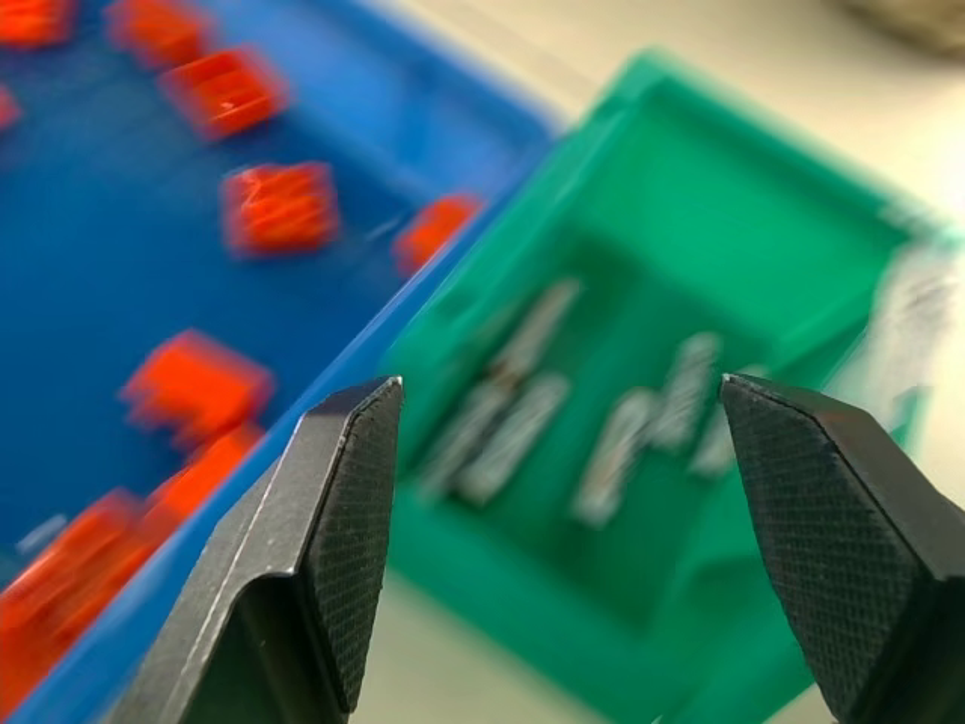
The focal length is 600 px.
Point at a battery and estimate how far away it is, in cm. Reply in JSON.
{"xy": [507, 448], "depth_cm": 19.6}
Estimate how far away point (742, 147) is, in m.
0.182
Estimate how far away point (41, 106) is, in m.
0.223
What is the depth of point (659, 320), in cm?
22.7
